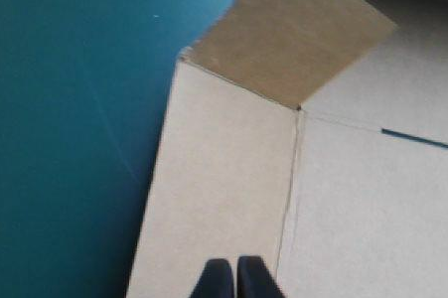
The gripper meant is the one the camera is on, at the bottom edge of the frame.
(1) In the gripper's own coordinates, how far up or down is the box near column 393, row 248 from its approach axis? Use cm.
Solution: down by 9.6 cm
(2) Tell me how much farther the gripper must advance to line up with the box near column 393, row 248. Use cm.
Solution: 18.4 cm
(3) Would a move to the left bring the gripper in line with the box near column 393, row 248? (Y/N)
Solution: N
